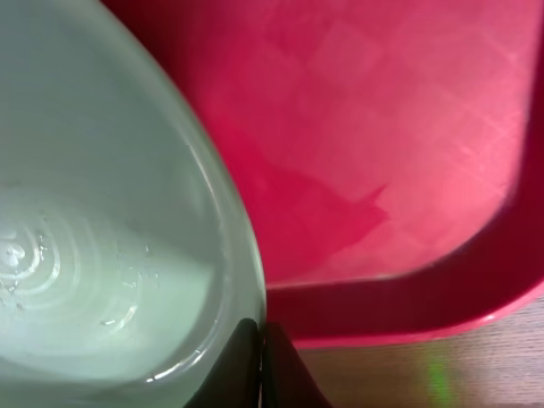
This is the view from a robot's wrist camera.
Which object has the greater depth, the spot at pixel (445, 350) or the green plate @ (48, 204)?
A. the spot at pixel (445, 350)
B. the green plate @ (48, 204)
A. the spot at pixel (445, 350)
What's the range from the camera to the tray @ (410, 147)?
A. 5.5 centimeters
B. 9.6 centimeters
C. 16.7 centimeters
B. 9.6 centimeters
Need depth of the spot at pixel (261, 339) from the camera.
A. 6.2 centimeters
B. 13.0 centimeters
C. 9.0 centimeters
C. 9.0 centimeters
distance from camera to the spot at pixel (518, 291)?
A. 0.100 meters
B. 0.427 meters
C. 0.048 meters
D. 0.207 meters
A. 0.100 meters
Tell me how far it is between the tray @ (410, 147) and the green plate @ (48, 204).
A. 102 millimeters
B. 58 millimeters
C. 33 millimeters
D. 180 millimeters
A. 102 millimeters
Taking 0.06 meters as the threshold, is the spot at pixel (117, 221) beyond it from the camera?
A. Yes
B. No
A. Yes
